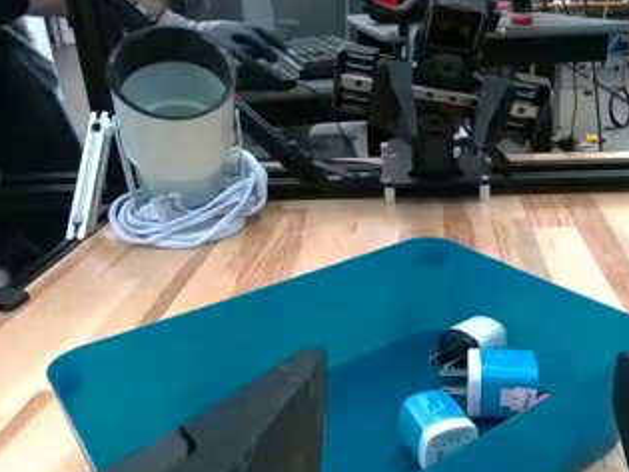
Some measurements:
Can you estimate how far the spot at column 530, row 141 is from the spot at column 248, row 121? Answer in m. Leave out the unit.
0.323
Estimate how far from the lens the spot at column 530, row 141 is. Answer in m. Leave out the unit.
0.574
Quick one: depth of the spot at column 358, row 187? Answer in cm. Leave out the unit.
75.4
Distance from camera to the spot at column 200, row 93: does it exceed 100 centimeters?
nope
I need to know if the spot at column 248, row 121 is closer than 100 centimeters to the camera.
yep
